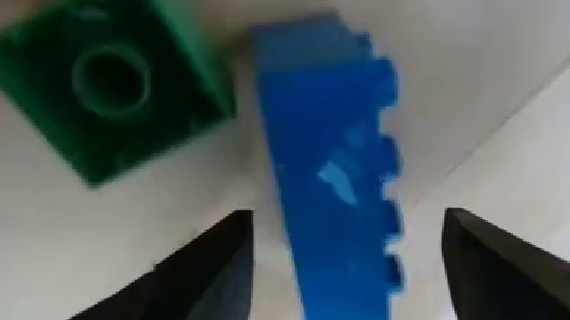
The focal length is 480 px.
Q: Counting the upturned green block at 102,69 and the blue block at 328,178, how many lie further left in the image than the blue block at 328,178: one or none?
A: one
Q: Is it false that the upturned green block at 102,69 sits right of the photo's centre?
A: yes
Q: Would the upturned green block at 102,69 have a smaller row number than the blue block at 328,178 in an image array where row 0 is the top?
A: yes
